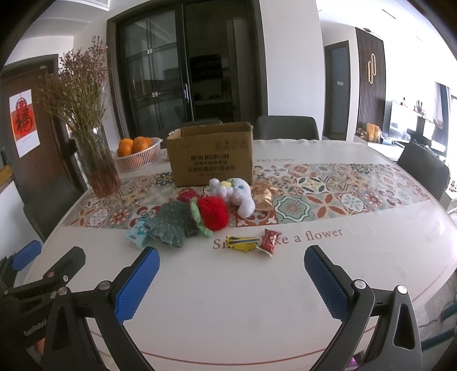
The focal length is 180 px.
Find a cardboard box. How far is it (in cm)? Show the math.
Position in the image: (205, 152)
Endpoints: (168, 156), (252, 152)
Size in the image = sqrt((252 - 168)^2 + (156 - 152)^2) = 84 px
Real size ≈ 22.8 cm
Distance from the camera = focal length * real size / size in the image = 180 * 22.8 / 84 = 48.9 cm
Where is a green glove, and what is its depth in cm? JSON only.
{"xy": [173, 223], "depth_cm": 34.3}
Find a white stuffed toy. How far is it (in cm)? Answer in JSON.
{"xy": [235, 191], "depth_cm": 38.6}
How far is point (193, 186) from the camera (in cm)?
51.8
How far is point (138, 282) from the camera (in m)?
0.076
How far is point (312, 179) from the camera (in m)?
0.509
